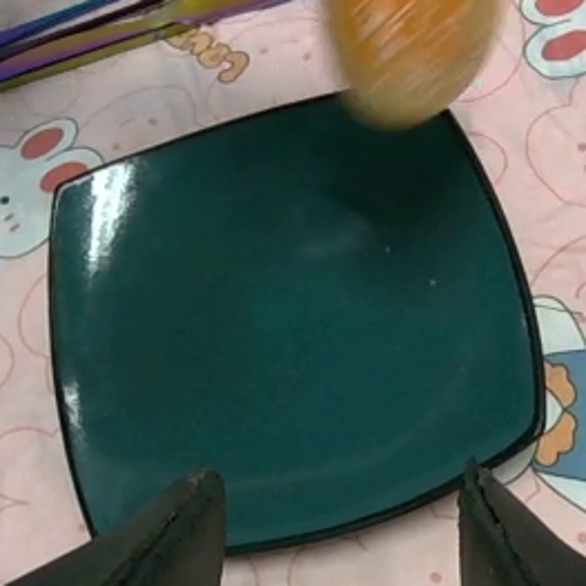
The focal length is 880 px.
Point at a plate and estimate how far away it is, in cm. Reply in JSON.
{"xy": [288, 313], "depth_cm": 34.5}
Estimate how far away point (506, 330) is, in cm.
32.1
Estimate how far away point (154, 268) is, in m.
0.36
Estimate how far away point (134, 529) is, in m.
0.11
